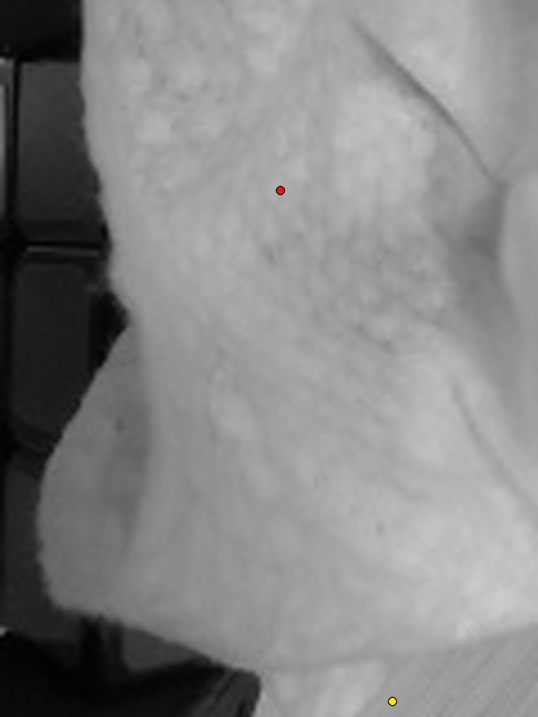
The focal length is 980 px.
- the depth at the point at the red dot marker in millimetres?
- 70 mm
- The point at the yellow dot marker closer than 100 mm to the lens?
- No
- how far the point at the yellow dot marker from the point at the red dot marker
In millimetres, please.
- 164 mm
